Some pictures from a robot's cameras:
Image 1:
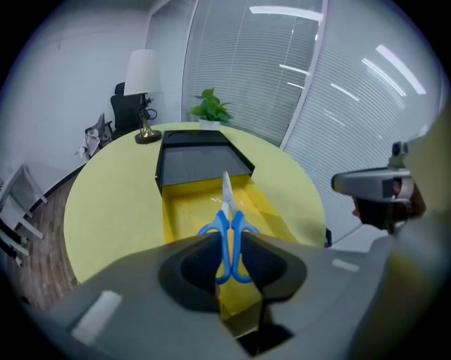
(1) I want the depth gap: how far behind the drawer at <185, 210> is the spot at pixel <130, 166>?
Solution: 7.3cm
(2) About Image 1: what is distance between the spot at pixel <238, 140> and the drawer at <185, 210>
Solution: 50.1cm
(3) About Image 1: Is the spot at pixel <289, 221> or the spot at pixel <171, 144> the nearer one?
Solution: The spot at pixel <289, 221>
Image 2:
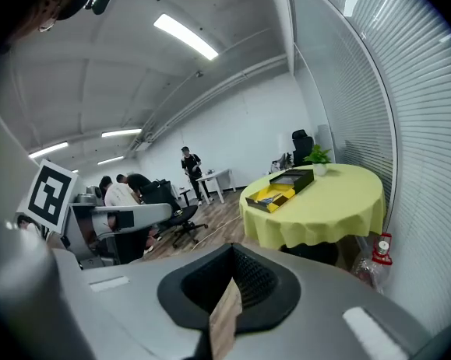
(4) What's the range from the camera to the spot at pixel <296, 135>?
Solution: 229.5cm
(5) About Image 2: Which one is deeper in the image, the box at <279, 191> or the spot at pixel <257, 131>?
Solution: The spot at pixel <257, 131>
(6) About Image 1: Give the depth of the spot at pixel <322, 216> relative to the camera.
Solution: 25.7cm
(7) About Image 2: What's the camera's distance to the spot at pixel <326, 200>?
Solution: 44.6cm
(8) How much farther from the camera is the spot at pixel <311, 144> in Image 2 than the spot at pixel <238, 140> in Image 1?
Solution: 154.4cm
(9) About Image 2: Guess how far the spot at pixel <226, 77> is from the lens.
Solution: 257.7cm
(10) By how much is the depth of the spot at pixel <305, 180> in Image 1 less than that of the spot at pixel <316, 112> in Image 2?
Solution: 104.7cm
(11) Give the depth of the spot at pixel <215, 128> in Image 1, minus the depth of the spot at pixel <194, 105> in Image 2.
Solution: -244.3cm
